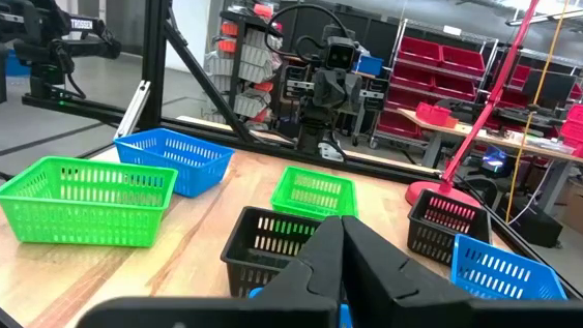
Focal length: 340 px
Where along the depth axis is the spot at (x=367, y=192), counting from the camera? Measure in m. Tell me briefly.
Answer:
0.65 meters.
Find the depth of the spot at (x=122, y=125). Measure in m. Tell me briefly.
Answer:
Approximately 0.67 meters.
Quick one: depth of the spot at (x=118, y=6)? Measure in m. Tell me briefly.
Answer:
About 3.61 meters.
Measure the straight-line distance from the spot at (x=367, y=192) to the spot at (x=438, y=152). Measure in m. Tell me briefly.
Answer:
roughly 2.26 meters
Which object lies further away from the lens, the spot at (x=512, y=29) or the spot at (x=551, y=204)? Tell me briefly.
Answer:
It would be the spot at (x=512, y=29).
